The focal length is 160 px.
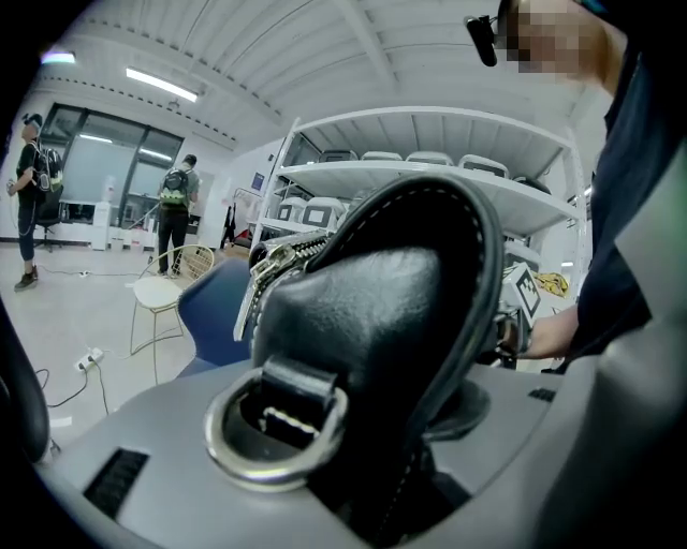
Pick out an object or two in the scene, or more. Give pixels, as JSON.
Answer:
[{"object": "metal ring", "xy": [273, 441]}, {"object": "zip", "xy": [281, 255]}]

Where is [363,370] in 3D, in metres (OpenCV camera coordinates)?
(0.009, 0.046, 0.070)

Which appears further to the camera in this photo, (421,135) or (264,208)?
(264,208)

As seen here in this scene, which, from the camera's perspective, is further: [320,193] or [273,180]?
[320,193]

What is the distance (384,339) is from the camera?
7.1 cm

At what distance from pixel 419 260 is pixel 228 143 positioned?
15.678ft

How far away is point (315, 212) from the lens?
1074mm

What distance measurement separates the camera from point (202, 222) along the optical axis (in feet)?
8.710

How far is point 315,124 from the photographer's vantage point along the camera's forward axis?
99.7 cm

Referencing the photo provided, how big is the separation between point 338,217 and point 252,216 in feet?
12.450

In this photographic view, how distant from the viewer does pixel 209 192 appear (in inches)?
104.70

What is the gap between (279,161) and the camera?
3.683 feet

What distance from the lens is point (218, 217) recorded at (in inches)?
114.98

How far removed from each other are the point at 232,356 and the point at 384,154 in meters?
1.360

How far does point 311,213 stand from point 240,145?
3.825 meters

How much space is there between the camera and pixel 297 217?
3.950ft

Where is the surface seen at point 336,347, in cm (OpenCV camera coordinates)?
(-0.4, 3.7, 7.6)

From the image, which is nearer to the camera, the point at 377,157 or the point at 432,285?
the point at 432,285
